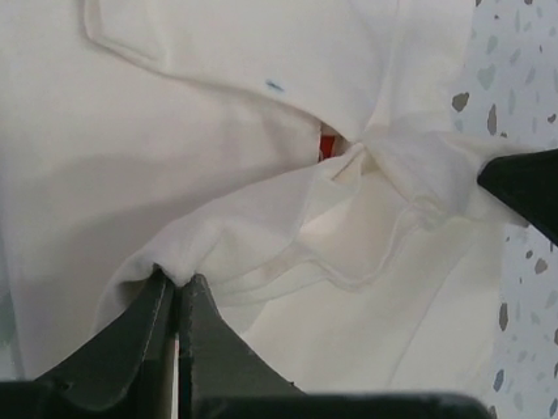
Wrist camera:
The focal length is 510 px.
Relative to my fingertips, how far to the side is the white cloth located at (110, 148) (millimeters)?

26 mm left

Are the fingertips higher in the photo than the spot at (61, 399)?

yes

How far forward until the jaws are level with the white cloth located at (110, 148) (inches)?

2.2 in

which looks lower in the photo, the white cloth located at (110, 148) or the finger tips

the finger tips

